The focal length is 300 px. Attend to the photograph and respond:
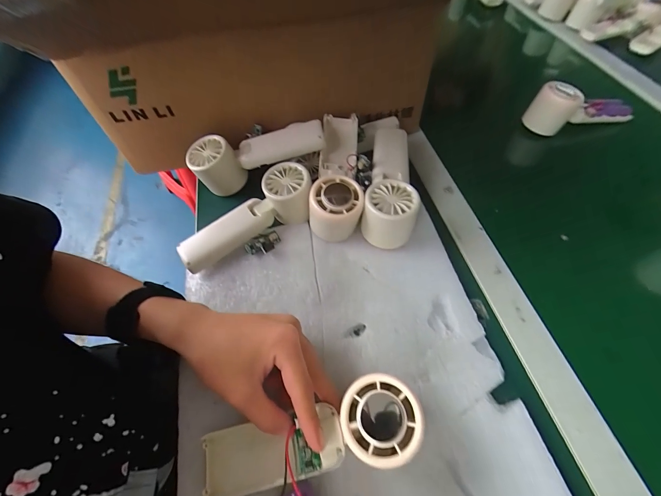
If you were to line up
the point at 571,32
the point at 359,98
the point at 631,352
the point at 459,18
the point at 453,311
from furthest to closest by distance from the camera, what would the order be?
the point at 459,18 → the point at 571,32 → the point at 631,352 → the point at 359,98 → the point at 453,311

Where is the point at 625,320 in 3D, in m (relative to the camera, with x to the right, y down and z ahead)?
(0.486, 0.120, 0.487)

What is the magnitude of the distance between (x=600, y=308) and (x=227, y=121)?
0.653 m

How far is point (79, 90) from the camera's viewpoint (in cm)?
31.0

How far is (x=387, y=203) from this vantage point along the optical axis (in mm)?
294

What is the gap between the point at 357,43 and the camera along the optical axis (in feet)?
1.065

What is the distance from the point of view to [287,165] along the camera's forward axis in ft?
1.103

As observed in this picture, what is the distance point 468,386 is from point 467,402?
1.3 centimetres

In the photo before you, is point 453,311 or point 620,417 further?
point 620,417

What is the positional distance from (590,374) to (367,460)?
540 millimetres

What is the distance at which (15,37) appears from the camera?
226mm

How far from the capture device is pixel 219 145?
0.350 metres

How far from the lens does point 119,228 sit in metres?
1.272

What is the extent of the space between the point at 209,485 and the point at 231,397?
0.068 meters

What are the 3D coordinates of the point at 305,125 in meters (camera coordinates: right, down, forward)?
(-0.030, -0.149, 0.358)

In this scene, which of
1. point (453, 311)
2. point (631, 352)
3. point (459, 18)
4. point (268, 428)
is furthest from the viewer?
point (459, 18)

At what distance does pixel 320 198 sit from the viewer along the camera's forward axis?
30.0 centimetres

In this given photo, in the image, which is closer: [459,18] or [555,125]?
[555,125]

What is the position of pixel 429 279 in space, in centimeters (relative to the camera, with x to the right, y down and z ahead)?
(10.4, 3.3, 31.0)

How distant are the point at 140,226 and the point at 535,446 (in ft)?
4.724

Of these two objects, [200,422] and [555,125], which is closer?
[200,422]

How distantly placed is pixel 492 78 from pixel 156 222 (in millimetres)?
1702

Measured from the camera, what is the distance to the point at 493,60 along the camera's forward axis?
3.866 ft
